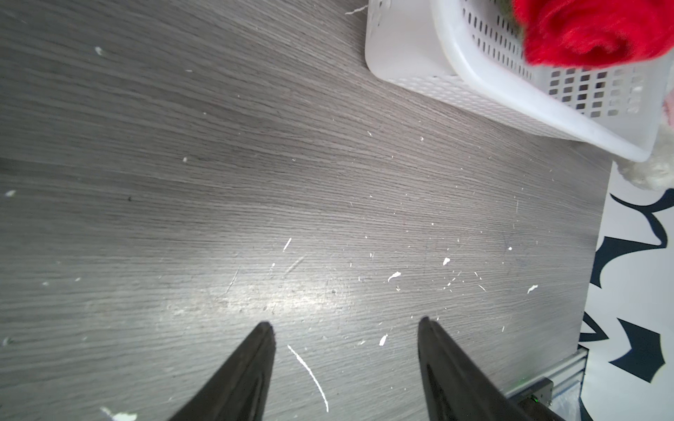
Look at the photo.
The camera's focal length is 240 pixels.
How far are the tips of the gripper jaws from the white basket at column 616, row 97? 41.9 centimetres.
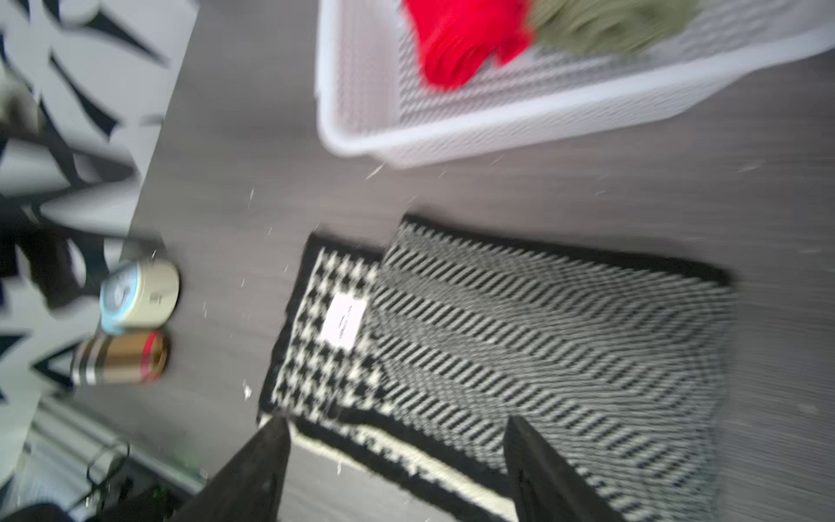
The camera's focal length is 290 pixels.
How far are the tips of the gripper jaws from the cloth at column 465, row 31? 30.6 centimetres.
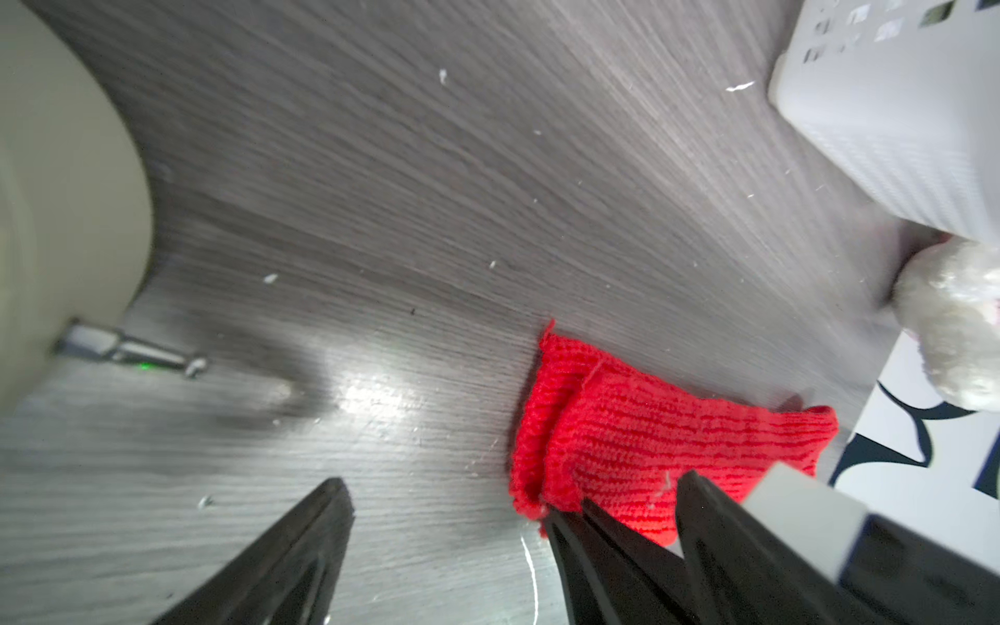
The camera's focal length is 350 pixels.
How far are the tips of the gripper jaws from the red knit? 9.6 centimetres.
